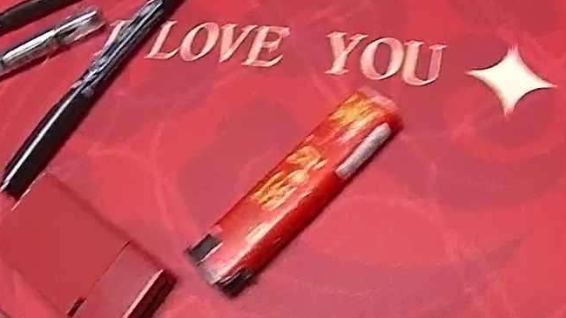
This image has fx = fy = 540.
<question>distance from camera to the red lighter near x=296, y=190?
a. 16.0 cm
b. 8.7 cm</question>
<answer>a</answer>
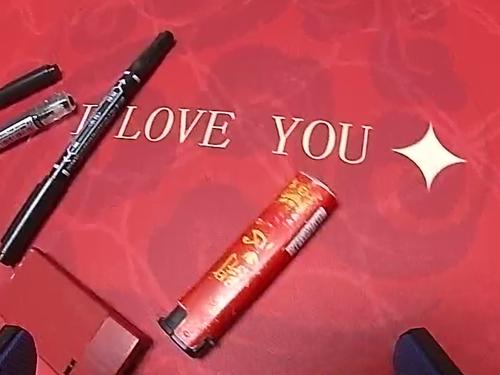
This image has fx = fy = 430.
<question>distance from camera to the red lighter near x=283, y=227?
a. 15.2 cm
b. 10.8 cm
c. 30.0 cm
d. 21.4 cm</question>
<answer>a</answer>
